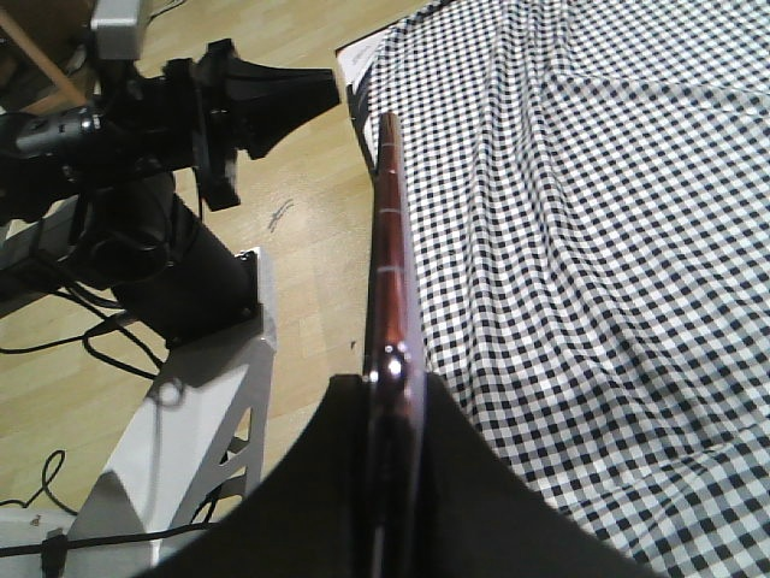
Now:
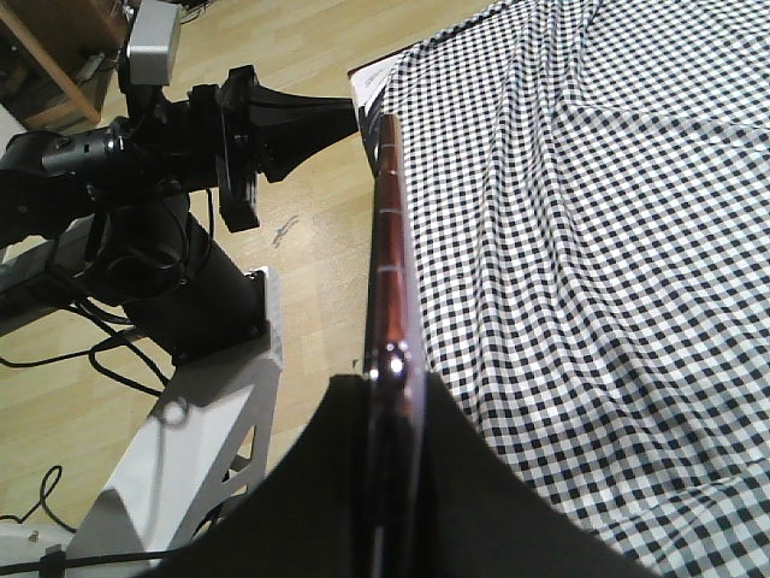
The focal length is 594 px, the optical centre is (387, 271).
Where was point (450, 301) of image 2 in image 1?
[442, 278]
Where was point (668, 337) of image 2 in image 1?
[660, 307]
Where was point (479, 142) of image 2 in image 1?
[468, 117]
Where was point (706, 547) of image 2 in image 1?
[697, 514]
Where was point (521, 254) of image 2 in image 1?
[512, 228]
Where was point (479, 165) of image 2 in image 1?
[468, 140]
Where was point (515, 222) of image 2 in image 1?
[506, 196]
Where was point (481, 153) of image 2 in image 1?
[470, 127]
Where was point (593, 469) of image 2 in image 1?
[586, 440]
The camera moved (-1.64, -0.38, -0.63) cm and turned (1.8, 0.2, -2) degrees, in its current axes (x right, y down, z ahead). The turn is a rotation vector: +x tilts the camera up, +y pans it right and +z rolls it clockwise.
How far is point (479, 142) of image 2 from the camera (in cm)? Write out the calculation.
Same point in image 1: (468, 117)
Lens distortion: small
With the camera's turn undone = (468, 117) rotated by (-1.8, -0.2, 2) degrees = (470, 140)
Shift in x = 470 - 479 = -9 px, too small to triangulate
Estimated depth ~ 100.5 cm
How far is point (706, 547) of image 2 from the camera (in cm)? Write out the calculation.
Same point in image 1: (697, 514)
Lens distortion: small
With the camera's turn undone = (697, 514) rotated by (-1.8, -0.2, 2) degrees = (690, 546)
Shift in x = 690 - 706 = -16 px
Pixels from centre = 690 - 387 = 303 px
Depth = (focal length * move right - pixels from centre * move ahead) / shift = (594 * (-1.64) - 303 * (-0.63)) / (-16) = (-974.16 - (-190.89)) / (-16) = -783.27 / (-16) = 49.0 cm
